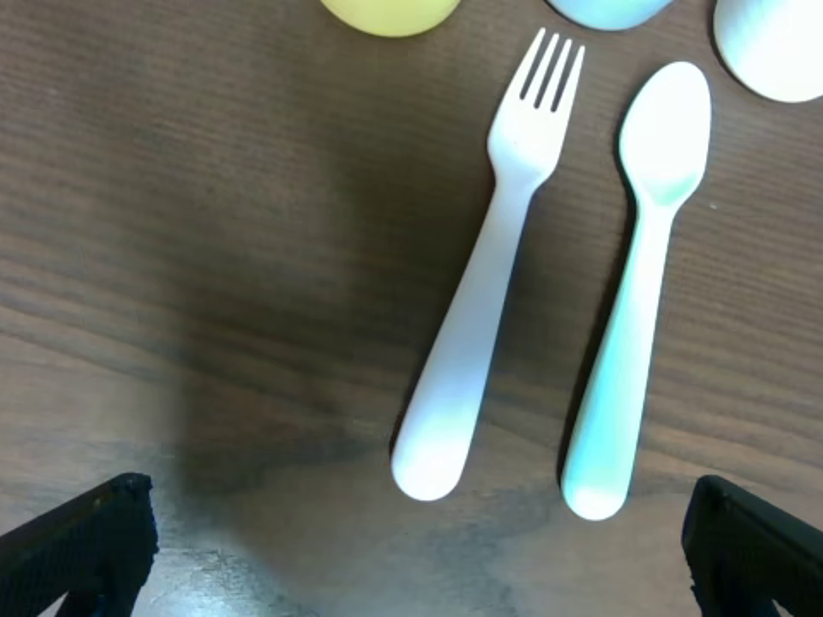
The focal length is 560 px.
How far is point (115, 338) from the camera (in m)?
0.166
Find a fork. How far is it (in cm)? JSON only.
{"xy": [532, 122], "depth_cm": 19.3}
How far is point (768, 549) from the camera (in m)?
0.070
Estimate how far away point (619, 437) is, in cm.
17.6
